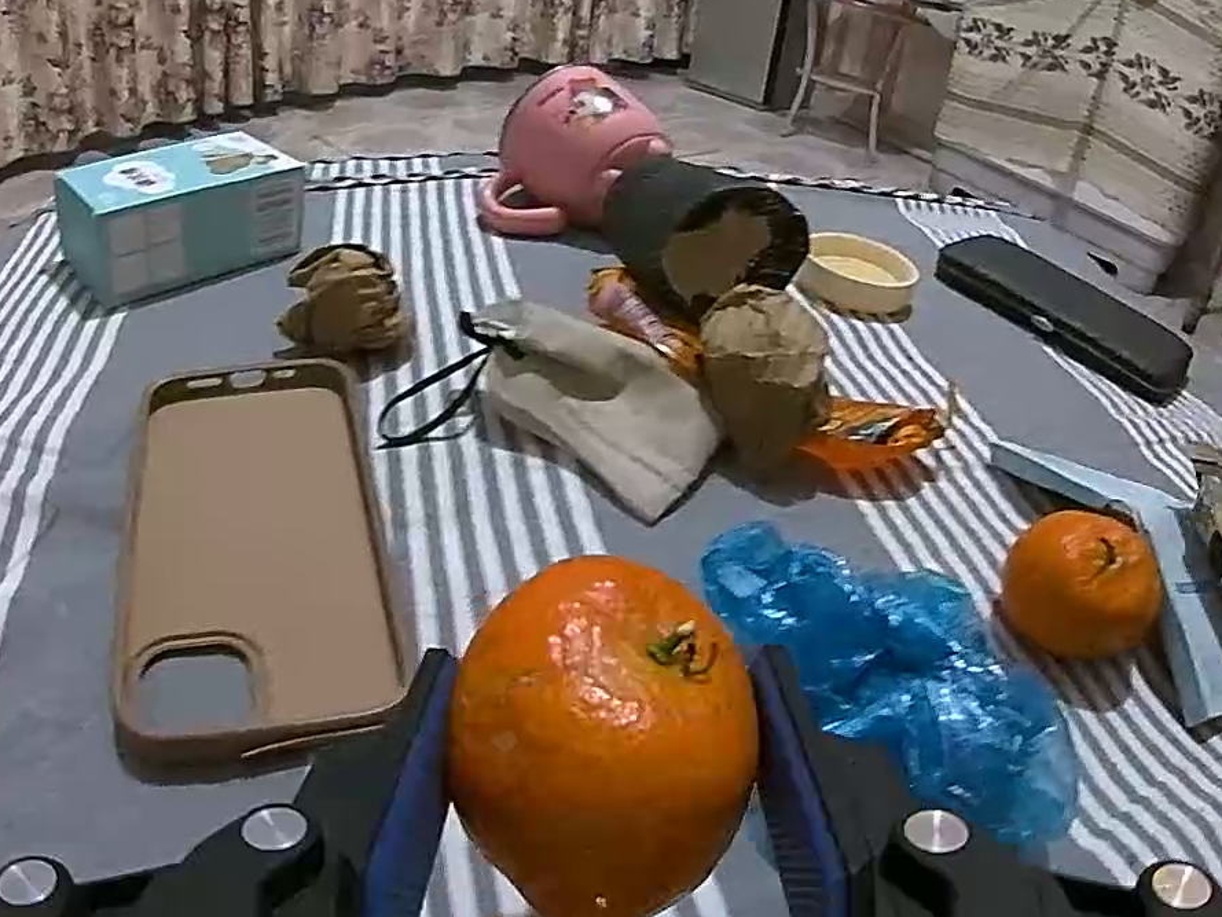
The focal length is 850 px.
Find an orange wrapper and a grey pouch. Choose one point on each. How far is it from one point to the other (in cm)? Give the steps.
Orange wrapper: pixel (879, 431), depth: about 28.9 cm
Grey pouch: pixel (604, 400), depth: about 28.4 cm
Offset across the image: about 9.7 cm
Depth offset = 28.9 - 28.4 = 0.5 cm
Straight-line distance = sqrt(offset across the image^2 + depth offset^2) = sqrt(9.7^2 + 0.5^2) = 9.7 cm
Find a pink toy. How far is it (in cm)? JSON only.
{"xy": [583, 139], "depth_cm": 40.2}
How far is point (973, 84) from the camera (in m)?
2.04
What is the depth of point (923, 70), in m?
2.42
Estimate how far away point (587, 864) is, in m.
0.09
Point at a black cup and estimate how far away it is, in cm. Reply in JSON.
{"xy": [707, 245], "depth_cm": 35.0}
